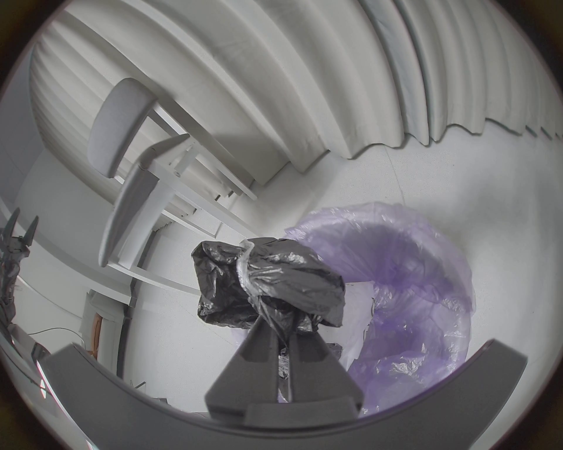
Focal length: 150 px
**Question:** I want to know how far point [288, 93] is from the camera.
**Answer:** 411 mm

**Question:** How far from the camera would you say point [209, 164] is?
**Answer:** 630 mm

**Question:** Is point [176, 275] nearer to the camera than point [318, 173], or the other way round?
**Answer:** point [318, 173]

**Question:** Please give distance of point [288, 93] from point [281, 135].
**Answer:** 149 mm

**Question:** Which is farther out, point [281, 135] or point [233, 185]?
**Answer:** point [233, 185]

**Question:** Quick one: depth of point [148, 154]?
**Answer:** 191 mm

